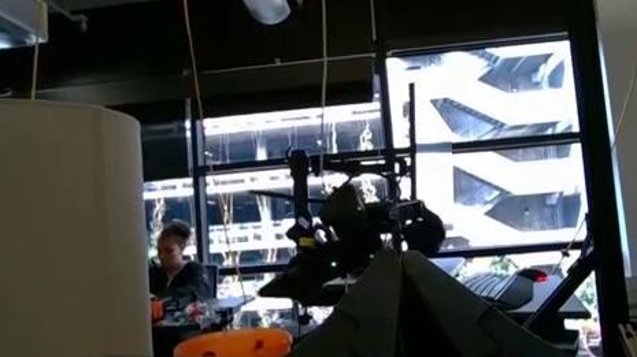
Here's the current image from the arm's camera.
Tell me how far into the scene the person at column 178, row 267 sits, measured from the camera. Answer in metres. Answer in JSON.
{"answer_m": 2.828}
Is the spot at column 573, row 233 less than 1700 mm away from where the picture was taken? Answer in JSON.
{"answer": false}
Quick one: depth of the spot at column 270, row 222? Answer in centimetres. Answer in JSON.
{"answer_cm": 344.2}
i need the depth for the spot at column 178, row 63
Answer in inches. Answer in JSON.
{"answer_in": 138.9}
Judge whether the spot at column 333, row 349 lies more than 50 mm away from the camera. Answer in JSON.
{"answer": true}
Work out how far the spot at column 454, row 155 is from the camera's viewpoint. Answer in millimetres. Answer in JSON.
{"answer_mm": 3357}
